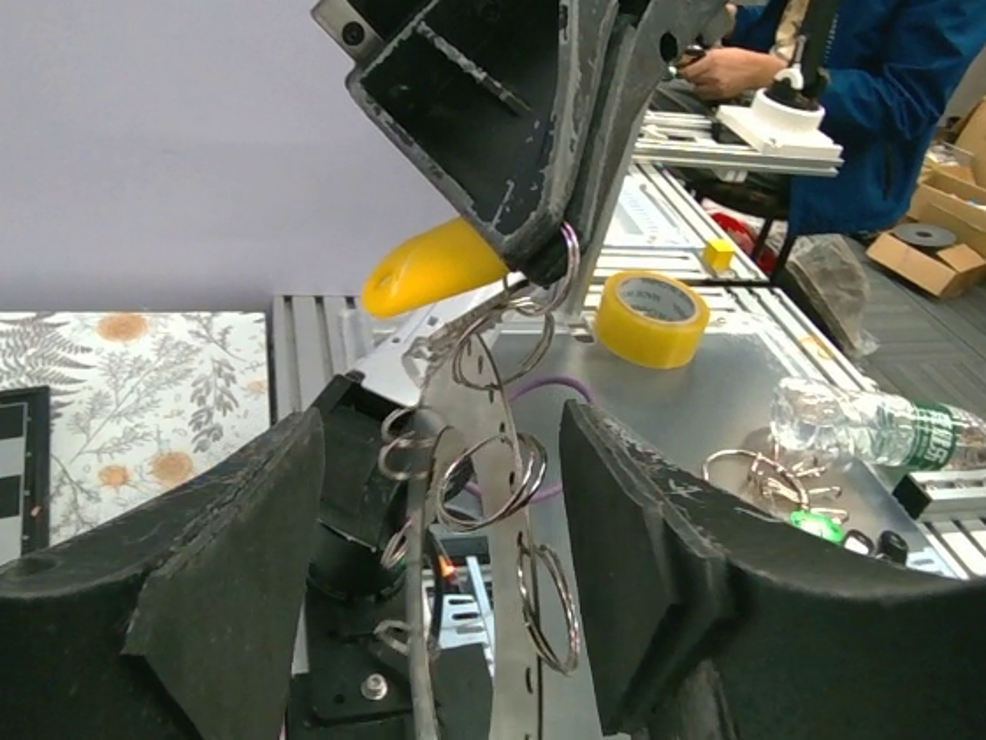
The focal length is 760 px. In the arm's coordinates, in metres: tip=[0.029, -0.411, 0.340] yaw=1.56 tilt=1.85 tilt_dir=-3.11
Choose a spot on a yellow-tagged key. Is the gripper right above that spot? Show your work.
Yellow-tagged key: pixel (443, 264)
Going straight down, the gripper lands: below the picture
Gap right in the picture ≈ -0.002 m
Gap up in the picture ≈ 0.029 m
Picture right, in the arm's axes = (cos(yaw), sin(yaw)) = (cos(1.56), sin(1.56)) = (0.011, 1.000)
Picture up, in the arm's axes = (-sin(yaw), cos(yaw)) = (-1.000, 0.011)
Move = gap right × picture right + gap up × picture up = -0.002 × (0.011, 1.000) + 0.029 × (-1.000, 0.011) = (-0.029, -0.002) m
Goal = tip + move = (0.029, -0.411) + (-0.029, -0.002) = (0.000, -0.413) m
Distance to move = √((-0.029)² + (-0.002)²) = 0.029 m
Lined up (within 0.02 m)? 0.029 ≥ 0.02, so no
